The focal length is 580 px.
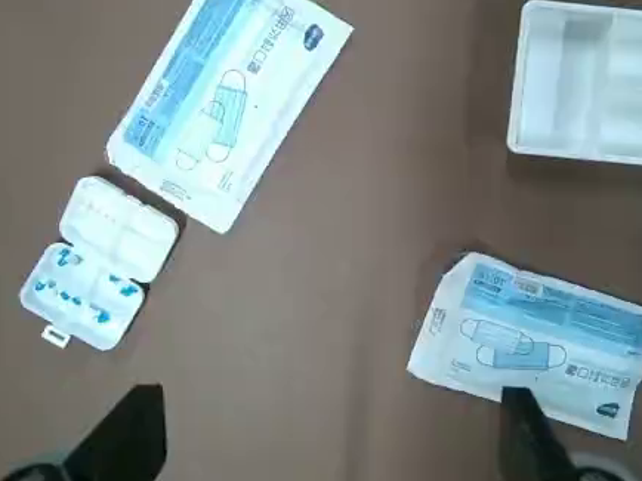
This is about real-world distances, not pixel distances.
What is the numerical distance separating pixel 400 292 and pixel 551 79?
0.265m

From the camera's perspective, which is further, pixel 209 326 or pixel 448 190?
pixel 209 326

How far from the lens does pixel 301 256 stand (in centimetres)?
60.0

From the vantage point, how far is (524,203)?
1.881 ft

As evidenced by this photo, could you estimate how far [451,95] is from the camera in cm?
56.2

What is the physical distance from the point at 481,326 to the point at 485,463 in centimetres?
15.8

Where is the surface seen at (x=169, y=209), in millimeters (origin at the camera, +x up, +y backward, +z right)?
(32, -602, -155)

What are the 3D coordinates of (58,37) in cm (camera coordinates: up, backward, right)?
(20.4, -58.4, -26.3)

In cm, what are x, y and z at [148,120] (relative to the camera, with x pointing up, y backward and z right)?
(12.0, -58.2, -17.1)

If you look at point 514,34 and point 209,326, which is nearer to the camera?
point 514,34

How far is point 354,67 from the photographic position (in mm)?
565

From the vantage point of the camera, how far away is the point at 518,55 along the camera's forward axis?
530 millimetres

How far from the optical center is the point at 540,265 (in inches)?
22.91

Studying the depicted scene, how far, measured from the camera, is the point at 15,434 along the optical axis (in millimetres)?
655

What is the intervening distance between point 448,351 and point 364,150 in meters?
0.226

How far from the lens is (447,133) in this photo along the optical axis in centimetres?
56.9

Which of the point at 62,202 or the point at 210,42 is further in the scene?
the point at 62,202

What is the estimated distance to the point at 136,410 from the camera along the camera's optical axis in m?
0.130

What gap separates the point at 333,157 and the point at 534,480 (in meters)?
0.492

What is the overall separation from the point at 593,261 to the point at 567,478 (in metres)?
0.537

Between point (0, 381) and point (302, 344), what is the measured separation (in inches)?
12.86
